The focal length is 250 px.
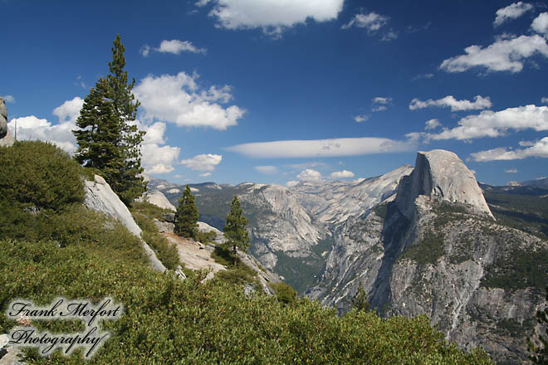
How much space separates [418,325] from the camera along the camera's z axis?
1548 centimetres

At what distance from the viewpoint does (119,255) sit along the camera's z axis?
65.1 feet

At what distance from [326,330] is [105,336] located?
1004cm

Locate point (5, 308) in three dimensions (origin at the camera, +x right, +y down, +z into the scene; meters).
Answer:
(-10.57, 4.95, 9.99)

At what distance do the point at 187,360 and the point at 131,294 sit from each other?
4581mm

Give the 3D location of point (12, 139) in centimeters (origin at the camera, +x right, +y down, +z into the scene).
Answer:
(-2835, -464, 2758)

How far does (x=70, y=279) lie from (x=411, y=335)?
18684 millimetres

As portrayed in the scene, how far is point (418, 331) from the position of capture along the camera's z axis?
15.0m

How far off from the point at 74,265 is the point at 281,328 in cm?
1138

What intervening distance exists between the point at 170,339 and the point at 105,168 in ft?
101

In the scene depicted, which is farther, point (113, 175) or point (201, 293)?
point (113, 175)

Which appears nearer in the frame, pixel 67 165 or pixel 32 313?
pixel 32 313

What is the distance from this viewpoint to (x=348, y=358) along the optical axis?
37.9ft

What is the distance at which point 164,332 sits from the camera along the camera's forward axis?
33.8 ft

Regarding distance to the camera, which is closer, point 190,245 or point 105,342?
point 105,342

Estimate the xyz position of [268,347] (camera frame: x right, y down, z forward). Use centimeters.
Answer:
(-23, 712, 1097)

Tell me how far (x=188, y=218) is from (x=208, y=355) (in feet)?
123

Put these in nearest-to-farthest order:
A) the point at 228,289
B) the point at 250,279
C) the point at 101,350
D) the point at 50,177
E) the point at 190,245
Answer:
1. the point at 101,350
2. the point at 228,289
3. the point at 50,177
4. the point at 250,279
5. the point at 190,245

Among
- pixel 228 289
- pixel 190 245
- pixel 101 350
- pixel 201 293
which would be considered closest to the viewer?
pixel 101 350

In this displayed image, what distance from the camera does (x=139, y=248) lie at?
22.5 m

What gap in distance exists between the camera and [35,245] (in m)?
15.2

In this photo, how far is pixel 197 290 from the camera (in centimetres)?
1291

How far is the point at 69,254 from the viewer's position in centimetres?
1538
